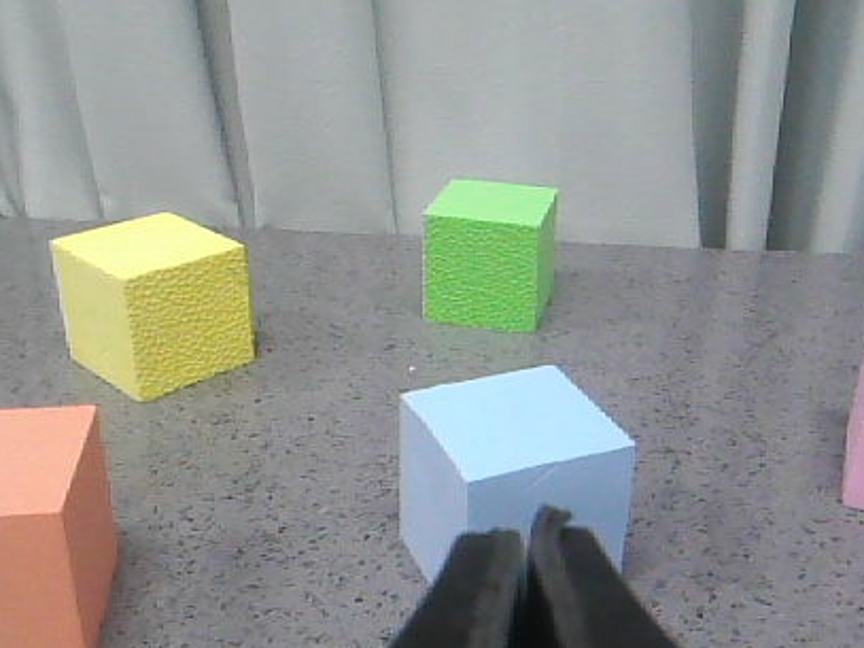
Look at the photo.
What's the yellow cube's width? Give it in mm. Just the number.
86
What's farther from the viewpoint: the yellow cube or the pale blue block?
yellow cube
